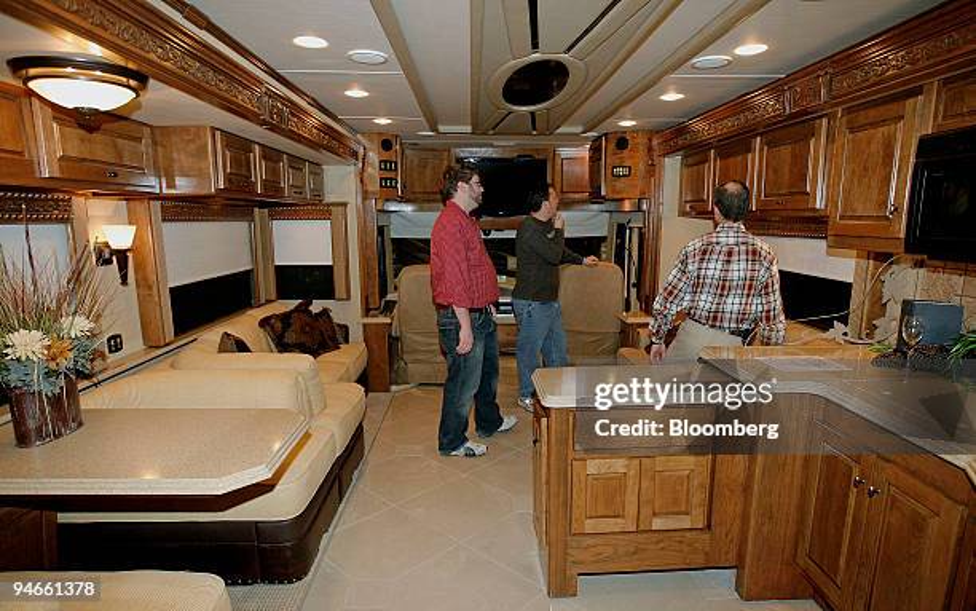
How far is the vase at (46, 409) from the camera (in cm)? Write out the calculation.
Edge pixels: (11, 421), (80, 402)
True span: about 22.6 cm
Span in the image = sqrt((80 - 11)^2 + (421 - 402)^2) = 72 px
Focal length: about 510 px
Depth = focal length * true span / span in the image = 510 * 22.6 / 72 = 160.1 cm
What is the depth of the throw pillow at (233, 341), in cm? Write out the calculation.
Edge pixels: (218, 349), (251, 349)
True span: about 19.7 cm
Span in the image = 251 - 218 = 33 px
Depth = focal length * true span / span in the image = 510 * 19.7 / 33 = 304.5 cm
